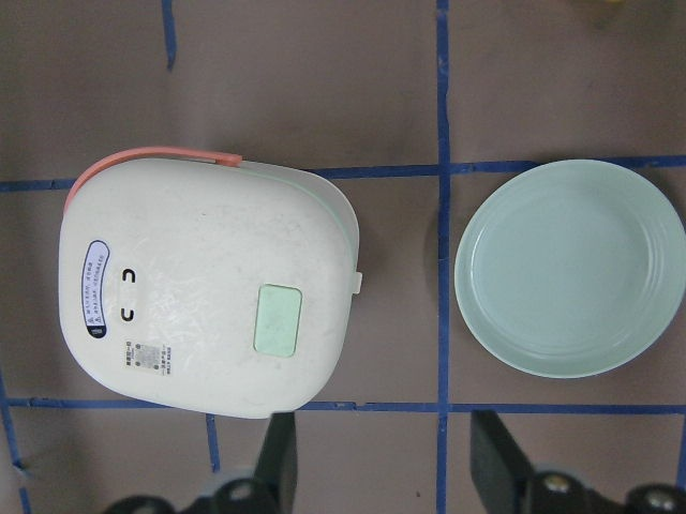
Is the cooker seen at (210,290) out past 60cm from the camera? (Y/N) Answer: N
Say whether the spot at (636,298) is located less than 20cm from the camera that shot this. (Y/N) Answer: N
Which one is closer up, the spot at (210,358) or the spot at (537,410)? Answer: the spot at (210,358)
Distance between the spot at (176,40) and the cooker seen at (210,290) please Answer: 27.3cm
